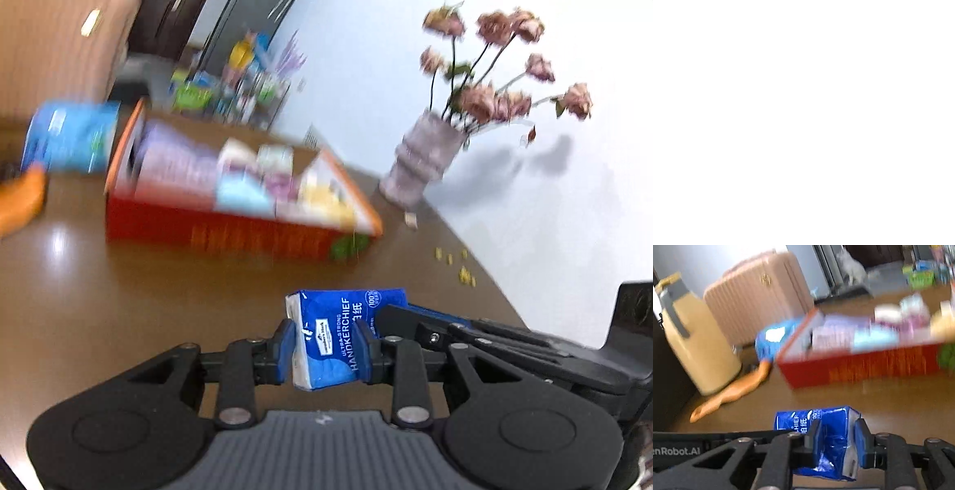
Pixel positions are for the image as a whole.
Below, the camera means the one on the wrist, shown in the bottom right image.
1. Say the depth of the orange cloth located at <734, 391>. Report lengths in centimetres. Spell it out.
Fifty-one centimetres
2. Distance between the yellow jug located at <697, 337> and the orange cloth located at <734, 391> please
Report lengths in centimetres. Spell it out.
Sixteen centimetres
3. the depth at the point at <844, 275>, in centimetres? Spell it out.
Three hundred ninety-seven centimetres
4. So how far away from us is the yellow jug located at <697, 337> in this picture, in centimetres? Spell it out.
Fifty-one centimetres
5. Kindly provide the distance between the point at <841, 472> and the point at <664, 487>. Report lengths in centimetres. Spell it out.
Ten centimetres
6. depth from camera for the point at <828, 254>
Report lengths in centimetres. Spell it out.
Three hundred seventy centimetres
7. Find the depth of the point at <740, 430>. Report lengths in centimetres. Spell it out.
Thirty-nine centimetres
